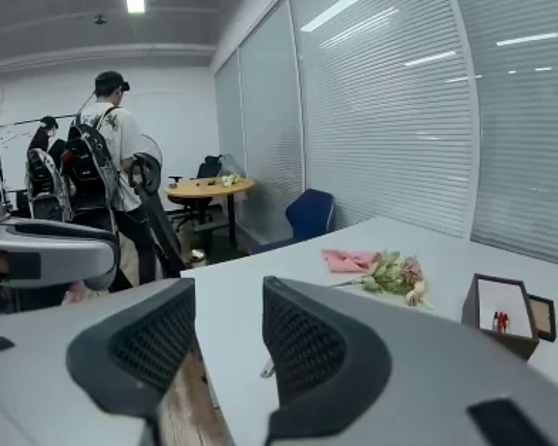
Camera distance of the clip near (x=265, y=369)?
The camera is 38.2 cm from the clip near (x=265, y=369).
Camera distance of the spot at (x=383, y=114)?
The camera is 99.7 cm from the spot at (x=383, y=114).
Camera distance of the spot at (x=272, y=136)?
The camera is 190.6 cm from the spot at (x=272, y=136).
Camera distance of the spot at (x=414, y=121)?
The camera is 88.0 cm from the spot at (x=414, y=121).
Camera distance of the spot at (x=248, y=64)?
The camera is 194.9 cm from the spot at (x=248, y=64).
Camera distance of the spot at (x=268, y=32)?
The camera is 150.7 cm from the spot at (x=268, y=32).
